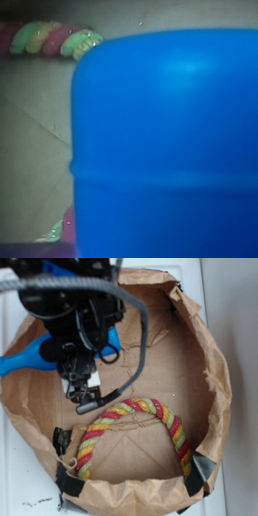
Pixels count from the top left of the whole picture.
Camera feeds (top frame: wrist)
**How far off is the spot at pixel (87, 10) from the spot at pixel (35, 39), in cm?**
Roughly 3.5 cm.

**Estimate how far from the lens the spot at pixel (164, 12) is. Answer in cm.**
Looks like 20.4 cm.

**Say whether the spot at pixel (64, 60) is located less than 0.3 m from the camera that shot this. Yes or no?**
Yes.

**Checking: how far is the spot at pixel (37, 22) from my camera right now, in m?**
The camera is 0.211 m from the spot at pixel (37, 22).

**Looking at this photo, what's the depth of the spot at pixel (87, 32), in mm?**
Approximately 200 mm.

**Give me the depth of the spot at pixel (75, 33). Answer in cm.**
About 20.1 cm.

